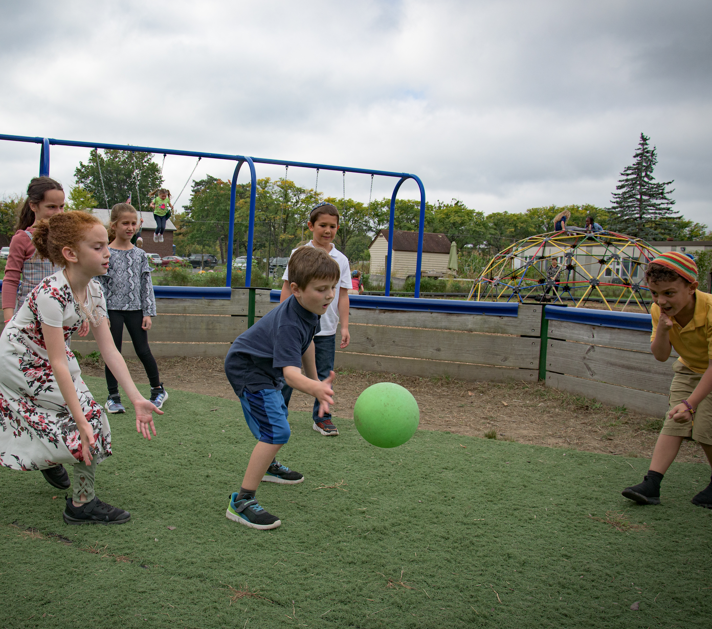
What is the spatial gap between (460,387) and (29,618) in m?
5.40

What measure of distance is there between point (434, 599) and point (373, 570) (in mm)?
347

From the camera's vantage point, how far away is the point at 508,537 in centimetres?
296

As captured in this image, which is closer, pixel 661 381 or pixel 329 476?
pixel 329 476

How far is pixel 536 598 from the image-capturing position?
2388 millimetres

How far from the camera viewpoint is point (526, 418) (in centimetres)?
564

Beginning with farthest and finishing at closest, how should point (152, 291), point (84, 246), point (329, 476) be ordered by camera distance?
point (152, 291) → point (329, 476) → point (84, 246)

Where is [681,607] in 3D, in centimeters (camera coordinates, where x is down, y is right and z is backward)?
(131, 146, -236)

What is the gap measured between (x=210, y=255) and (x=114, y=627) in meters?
16.1

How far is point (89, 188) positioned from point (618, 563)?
152 feet

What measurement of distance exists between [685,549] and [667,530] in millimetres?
232

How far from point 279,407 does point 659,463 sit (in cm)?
251

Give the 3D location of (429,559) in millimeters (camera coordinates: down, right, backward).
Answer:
(1242, 374, -2697)

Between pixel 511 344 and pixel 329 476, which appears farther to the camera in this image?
pixel 511 344

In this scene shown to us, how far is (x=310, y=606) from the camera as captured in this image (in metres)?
2.26

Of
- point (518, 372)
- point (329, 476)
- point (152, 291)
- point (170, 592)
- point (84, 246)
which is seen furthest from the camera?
point (518, 372)

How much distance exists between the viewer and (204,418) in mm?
5142

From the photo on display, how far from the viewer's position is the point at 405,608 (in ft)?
7.47

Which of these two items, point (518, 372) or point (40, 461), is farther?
point (518, 372)

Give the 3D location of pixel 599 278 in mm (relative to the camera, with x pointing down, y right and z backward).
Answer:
(-944, 6334, -13938)

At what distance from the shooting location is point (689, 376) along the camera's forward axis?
3589mm

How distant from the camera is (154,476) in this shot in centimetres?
368

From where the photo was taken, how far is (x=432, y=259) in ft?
91.0
